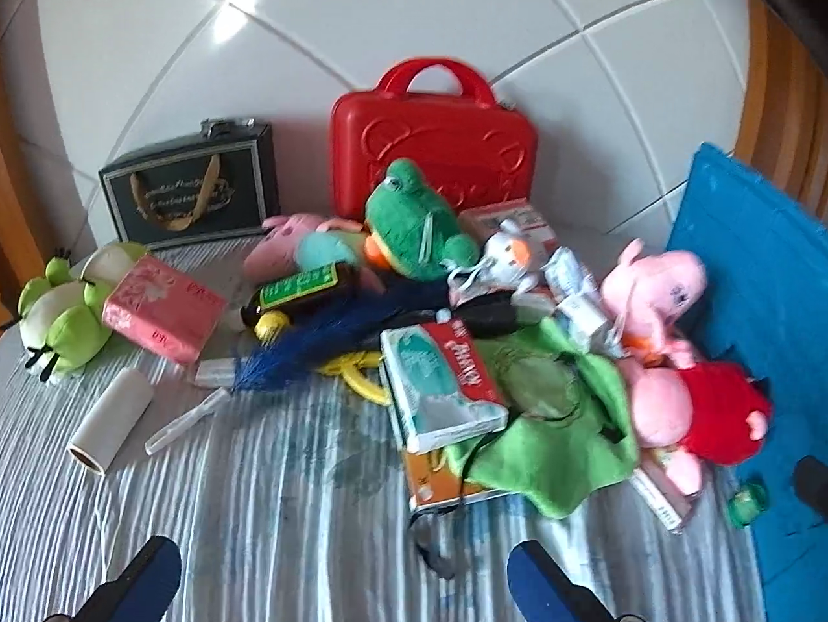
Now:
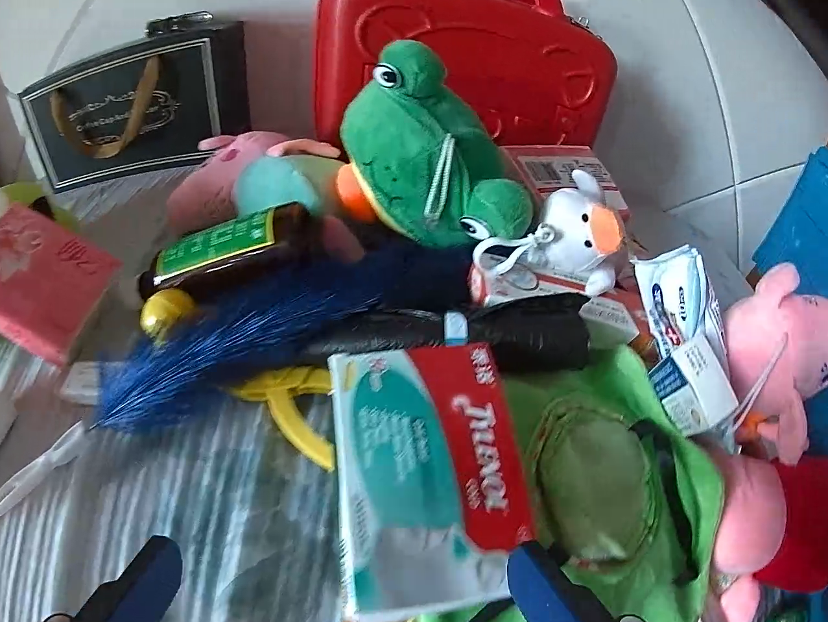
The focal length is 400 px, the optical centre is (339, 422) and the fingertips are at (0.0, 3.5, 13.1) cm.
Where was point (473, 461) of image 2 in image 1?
[460, 366]
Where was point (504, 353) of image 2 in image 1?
[470, 325]
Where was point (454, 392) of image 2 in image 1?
[446, 340]
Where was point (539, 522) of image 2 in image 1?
[501, 397]
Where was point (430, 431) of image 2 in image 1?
[437, 356]
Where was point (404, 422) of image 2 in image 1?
[424, 354]
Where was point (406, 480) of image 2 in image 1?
[429, 376]
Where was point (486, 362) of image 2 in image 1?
[461, 326]
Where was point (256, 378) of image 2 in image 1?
[333, 359]
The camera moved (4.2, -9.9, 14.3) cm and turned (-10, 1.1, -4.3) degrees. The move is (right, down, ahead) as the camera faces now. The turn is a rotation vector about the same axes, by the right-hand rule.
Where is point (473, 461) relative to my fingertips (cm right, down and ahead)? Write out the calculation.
Match in image 1: (460, 366)
Lens distortion: small
Corrected for the turn = (460, 366) rotated by (10, -1.1, 4.3) degrees = (463, 302)
Disparity in y = 302 - 461 = -159 px
Pixels from centre = 302 - 422 = -120 px
Depth = (focal length * move down - pixels from centre * move ahead) / disparity = (400 * (-9.9) - (-120) * 14.3) / (-159) = (-3960 - (-1716)) / (-159) = -2244 / (-159) = 14.1 cm
Right of the camera ~ 4.9 cm
Down from the camera ~ 1.4 cm
From the fingertips = (right, down, depth) - fingertips = (4.9, 1.4, 14.1) - (0.0, 3.5, 13.1) = (4.9, -2.1, 1.0) cm
Between the fingers? maybe
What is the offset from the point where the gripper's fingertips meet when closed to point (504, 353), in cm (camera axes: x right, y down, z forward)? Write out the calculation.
Match in image 1: (470, 325)
Lens distortion: small
Corrected for the turn = (470, 325) rotated by (10, -1.1, 4.3) degrees = (479, 259)
Disparity in y = 259 - 353 = -94 px
Pixels from centre = 259 - 422 = -163 px
Depth = (focal length * move down - pixels from centre * move ahead) / disparity = (400 * (-9.9) - (-163) * 14.3) / (-94) = (-3960 - (-2330.9)) / (-94) = -1629.1 / (-94) = 17.3 cm
Right of the camera ~ 7.7 cm
Down from the camera ~ -3.2 cm
From the fingertips = (right, down, depth) - fingertips = (7.7, -3.2, 17.3) - (0.0, 3.5, 13.1) = (7.7, -6.7, 4.2) cm
Between the fingers? no
